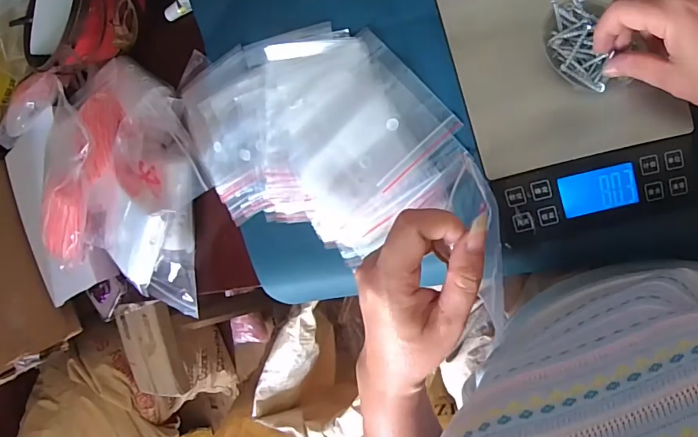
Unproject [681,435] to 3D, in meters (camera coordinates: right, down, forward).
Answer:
(0.134, 0.091, 0.151)

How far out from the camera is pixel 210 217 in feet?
1.660

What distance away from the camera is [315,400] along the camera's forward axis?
685mm

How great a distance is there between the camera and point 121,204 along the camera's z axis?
0.459 metres

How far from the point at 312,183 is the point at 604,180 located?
24.2 cm

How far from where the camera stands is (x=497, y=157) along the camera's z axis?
33.7 cm

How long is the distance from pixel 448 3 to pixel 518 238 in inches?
7.55

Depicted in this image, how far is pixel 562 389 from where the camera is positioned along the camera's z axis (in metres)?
0.207

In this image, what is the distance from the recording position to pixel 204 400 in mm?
1210

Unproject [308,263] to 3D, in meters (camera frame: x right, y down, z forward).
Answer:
(-0.038, 0.040, 0.447)

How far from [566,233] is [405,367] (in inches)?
6.94

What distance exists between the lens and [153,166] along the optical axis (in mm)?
462

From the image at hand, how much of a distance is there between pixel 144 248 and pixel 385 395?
300mm

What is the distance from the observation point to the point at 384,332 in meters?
0.260

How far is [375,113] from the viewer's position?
15.71 inches

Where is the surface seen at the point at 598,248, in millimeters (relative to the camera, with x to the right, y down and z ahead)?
(198, 23, 349)
